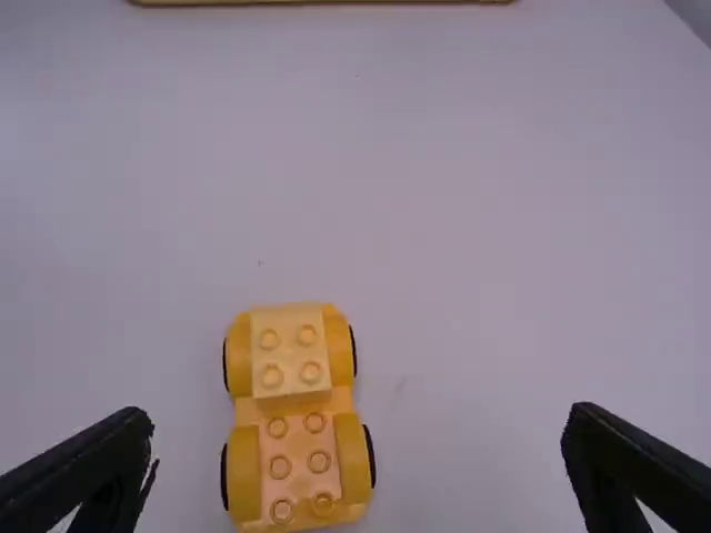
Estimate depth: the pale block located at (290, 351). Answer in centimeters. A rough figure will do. 18 centimeters
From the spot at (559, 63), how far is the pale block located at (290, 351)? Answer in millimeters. 348 millimeters
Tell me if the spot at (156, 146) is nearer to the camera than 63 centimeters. Yes
